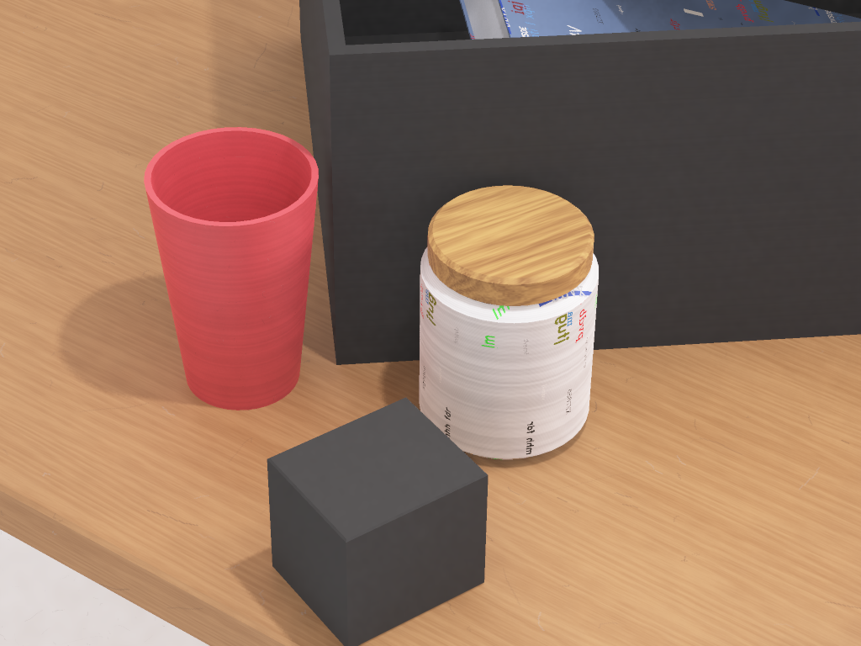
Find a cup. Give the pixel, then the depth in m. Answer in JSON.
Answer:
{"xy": [235, 264], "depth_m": 0.927}

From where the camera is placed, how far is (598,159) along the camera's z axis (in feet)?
3.146

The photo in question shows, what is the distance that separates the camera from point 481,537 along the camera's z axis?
0.886 metres

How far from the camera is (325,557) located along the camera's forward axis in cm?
85.8

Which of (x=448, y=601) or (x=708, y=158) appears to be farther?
(x=708, y=158)

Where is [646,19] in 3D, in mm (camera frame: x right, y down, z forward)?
(110, -155, 1103)

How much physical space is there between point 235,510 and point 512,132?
205 mm

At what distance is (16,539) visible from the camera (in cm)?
219.5

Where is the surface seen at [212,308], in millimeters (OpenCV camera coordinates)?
(-96, -6, 947)

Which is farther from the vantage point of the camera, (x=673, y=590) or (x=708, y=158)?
(x=708, y=158)

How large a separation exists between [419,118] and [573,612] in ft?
0.730

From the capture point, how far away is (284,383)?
992 mm

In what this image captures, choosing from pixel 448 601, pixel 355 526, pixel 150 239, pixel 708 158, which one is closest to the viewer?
pixel 355 526

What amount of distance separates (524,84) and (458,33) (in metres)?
0.326

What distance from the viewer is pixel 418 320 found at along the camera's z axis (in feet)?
3.297

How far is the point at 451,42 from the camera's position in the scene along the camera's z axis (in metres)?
0.920

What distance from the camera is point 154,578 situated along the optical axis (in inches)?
35.91

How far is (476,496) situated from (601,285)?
6.74 inches
